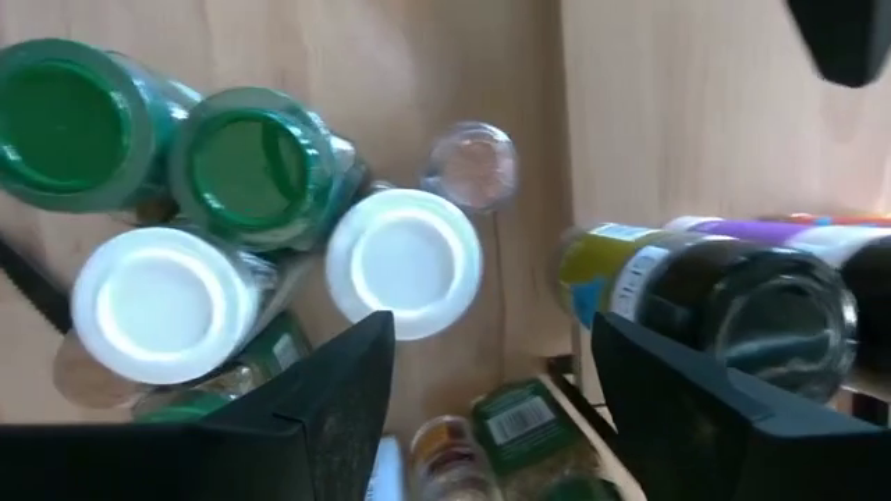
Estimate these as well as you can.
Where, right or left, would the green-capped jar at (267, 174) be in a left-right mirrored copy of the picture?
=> right
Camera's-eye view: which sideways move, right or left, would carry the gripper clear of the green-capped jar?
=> right
